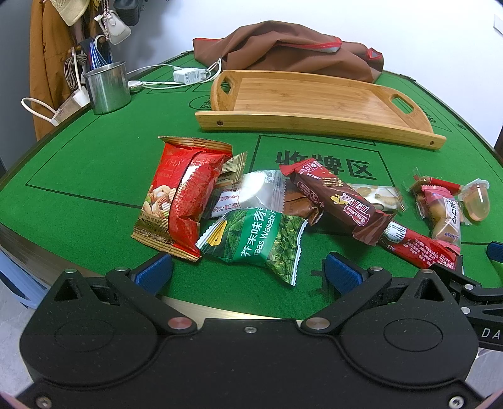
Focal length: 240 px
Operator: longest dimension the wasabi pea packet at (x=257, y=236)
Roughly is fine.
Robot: approx. 60 mm
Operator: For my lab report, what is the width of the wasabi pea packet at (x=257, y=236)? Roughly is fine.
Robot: approx. 36 mm
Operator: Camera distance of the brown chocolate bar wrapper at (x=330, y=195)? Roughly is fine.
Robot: approx. 156 mm
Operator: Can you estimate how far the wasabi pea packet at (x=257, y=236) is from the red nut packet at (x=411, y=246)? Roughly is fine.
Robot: approx. 119 mm
